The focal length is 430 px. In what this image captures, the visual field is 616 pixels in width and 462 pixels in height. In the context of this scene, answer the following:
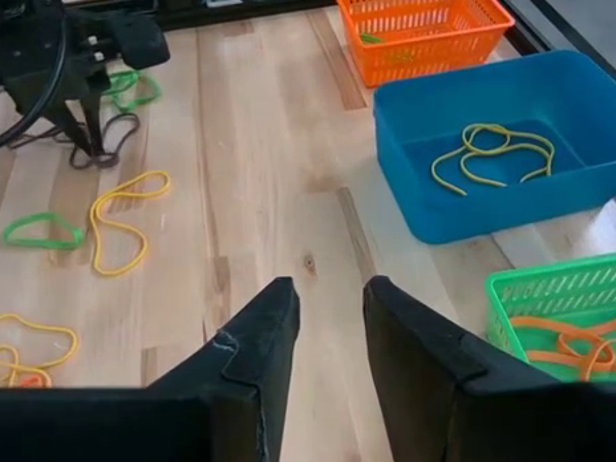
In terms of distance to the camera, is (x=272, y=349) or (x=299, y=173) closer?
(x=272, y=349)

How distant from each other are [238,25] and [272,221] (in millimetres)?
308

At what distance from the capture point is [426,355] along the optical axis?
7.0 centimetres

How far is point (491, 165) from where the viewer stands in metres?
0.378

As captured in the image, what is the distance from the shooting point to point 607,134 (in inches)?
13.68

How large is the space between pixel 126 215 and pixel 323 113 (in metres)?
0.209

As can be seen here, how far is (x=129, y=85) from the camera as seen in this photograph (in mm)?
465

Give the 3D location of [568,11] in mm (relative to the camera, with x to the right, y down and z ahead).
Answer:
(1231, -1037, 2040)

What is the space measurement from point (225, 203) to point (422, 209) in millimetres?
163

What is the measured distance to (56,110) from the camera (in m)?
0.356

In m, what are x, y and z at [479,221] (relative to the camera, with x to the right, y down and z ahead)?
(0.124, -0.007, 0.316)

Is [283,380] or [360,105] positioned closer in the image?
[283,380]

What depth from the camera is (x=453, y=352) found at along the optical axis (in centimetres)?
6.9

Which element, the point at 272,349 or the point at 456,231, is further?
the point at 456,231

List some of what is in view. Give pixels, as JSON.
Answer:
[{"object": "yellow band", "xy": [490, 149]}]

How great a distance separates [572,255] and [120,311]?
1.105 ft

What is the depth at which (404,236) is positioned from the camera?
341 mm

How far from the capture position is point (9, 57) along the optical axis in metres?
0.290
